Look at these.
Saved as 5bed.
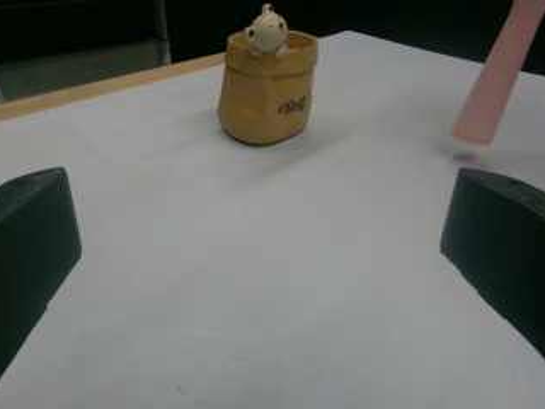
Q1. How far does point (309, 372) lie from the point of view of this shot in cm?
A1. 16.2 cm

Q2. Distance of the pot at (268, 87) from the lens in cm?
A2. 28.9 cm

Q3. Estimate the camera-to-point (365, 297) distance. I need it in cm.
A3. 19.7 cm

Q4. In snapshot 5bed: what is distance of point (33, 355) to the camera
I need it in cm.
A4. 15.4 cm

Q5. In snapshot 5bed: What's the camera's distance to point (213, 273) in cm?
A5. 20.2 cm

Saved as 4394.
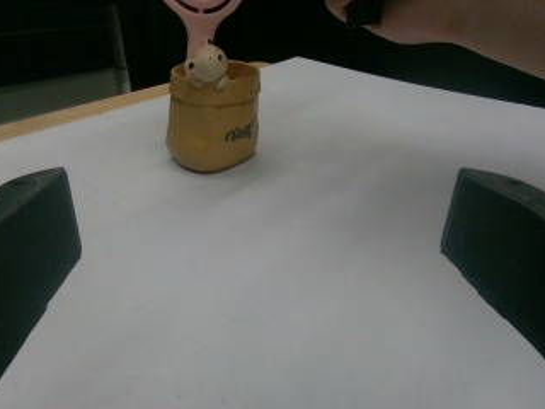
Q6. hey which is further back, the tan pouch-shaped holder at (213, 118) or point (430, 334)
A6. the tan pouch-shaped holder at (213, 118)

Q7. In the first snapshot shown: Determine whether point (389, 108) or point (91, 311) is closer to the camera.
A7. point (91, 311)

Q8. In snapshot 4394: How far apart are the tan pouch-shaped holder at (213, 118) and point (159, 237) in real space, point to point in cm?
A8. 10.7 cm

